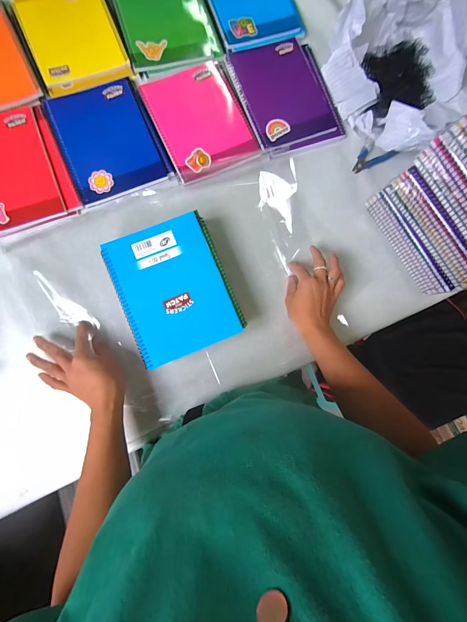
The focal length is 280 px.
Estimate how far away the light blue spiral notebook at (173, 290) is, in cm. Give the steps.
Edges: (148, 227), (200, 351)
True span ≈ 19.8 cm
Span in the image = √((200 - 148)² + (351 - 227)²) = 134 px
Distance from the camera = focal length · true span / span in the image = 280 · 19.8 / 134 = 41.4 cm
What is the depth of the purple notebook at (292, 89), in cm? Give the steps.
Edges: (262, 46), (305, 146)
True span ≈ 20.1 cm
Span in the image = √((305 - 262)² + (146 - 46)²) = 109 px
Distance from the camera = focal length · true span / span in the image = 280 · 20.1 / 109 = 51.6 cm
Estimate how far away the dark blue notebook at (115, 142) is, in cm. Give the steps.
Edges: (86, 90), (126, 193)
True span ≈ 18.8 cm
Span in the image = √((126 - 86)² + (193 - 90)²) = 110 px
Distance from the camera = focal length · true span / span in the image = 280 · 18.8 / 110 = 47.9 cm
